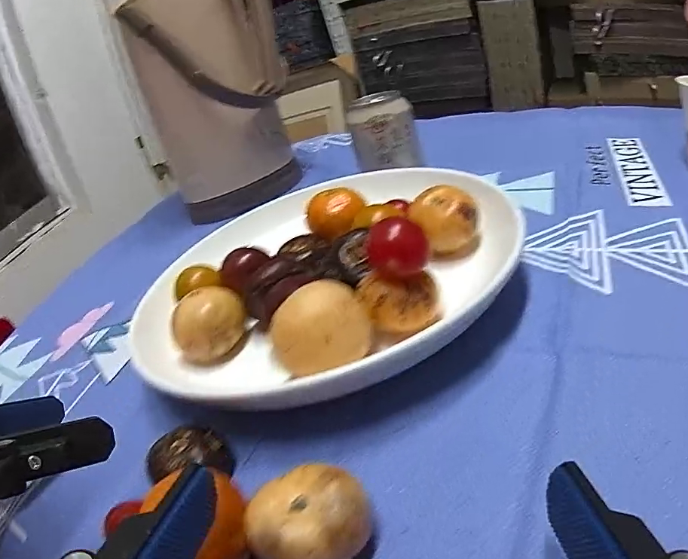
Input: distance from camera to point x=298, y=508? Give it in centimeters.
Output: 13.9 cm.
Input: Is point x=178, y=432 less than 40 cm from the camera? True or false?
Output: True.
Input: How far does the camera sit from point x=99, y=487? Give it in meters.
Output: 0.212 m.
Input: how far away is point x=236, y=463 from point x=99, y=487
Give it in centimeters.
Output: 9.1 cm.
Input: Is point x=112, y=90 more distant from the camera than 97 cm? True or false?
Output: True.
